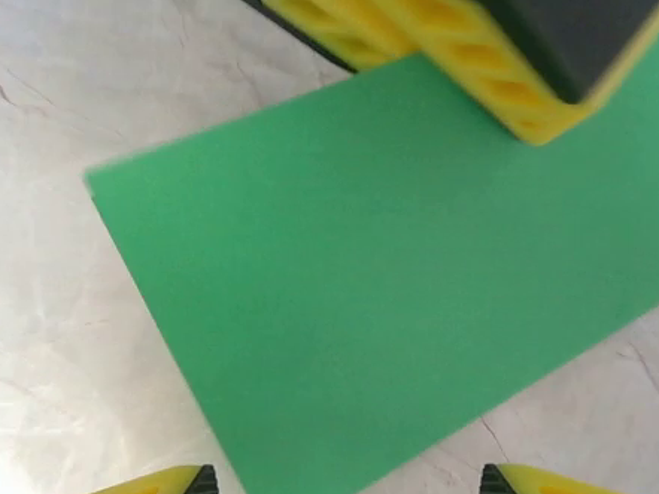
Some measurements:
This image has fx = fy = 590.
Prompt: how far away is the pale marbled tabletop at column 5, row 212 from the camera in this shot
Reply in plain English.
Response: Looks like 13.7cm.

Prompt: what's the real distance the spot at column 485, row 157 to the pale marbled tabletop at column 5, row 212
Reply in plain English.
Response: I'd say 10.9cm.

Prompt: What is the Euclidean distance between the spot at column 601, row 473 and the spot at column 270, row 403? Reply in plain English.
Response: The distance is about 10.9cm.

